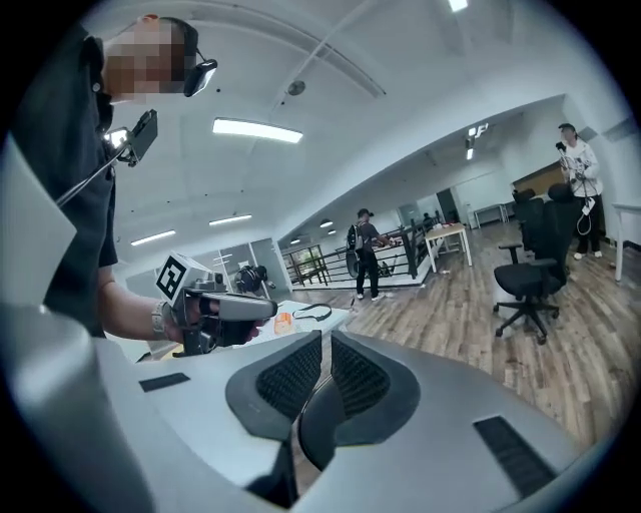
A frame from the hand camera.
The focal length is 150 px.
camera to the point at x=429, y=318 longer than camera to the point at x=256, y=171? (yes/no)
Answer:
No.
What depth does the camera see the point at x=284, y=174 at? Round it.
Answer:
4.0 m.
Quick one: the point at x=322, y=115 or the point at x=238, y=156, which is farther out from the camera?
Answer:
The point at x=238, y=156.
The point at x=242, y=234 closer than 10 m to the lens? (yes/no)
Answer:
Yes.
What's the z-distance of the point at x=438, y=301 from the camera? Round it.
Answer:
1.7 m.
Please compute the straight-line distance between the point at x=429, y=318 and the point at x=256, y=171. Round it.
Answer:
4.5 m.
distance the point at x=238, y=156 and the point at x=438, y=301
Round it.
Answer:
4.4 m.
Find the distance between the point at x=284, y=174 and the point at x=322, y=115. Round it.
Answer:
2.0 m.
